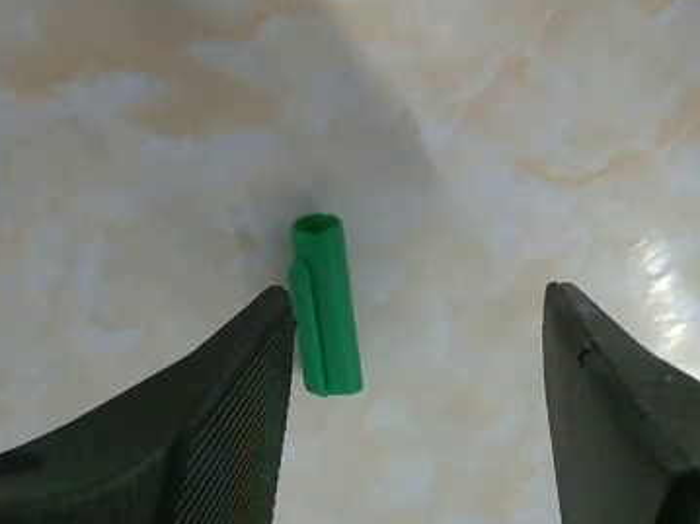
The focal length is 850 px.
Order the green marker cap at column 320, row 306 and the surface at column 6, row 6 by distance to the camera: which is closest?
I'd say the surface at column 6, row 6.
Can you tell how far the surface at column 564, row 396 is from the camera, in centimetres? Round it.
Looks like 13 centimetres.
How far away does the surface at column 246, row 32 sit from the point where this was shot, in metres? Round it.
Roughly 0.16 metres from the viewpoint.
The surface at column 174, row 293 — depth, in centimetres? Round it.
Estimated at 18 centimetres.
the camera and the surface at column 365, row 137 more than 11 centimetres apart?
Yes.
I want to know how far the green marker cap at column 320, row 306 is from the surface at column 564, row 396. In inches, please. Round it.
Estimated: 3 inches.
